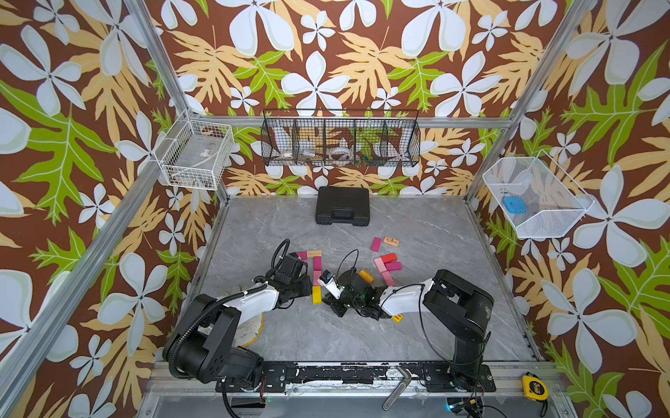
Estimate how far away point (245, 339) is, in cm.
81.9
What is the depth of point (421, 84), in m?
0.860
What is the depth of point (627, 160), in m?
0.575
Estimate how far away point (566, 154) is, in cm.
73.4
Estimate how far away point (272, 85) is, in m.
0.862
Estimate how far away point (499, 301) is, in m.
0.910
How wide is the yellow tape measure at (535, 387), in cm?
6.6
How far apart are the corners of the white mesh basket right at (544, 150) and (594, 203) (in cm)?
23.8
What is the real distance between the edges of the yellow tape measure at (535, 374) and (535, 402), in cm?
7.3
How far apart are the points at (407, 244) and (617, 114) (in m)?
0.682
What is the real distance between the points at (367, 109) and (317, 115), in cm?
18.5
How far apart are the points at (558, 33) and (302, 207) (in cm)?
103.6
